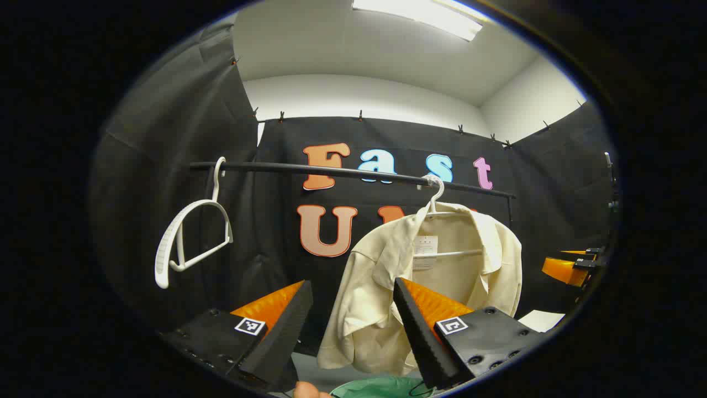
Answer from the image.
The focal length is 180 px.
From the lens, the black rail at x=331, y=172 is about 29.9 centimeters away.
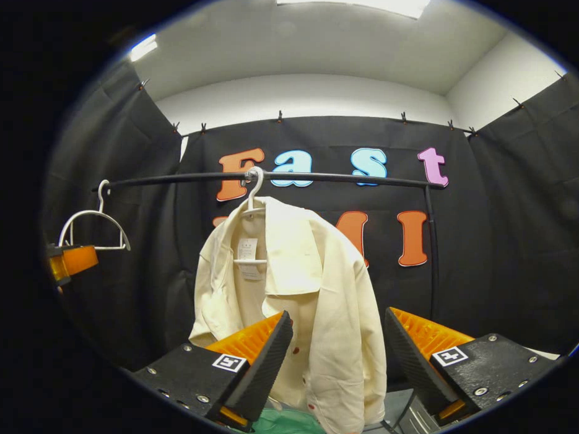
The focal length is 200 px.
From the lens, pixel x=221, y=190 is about 109.5 centimeters away.
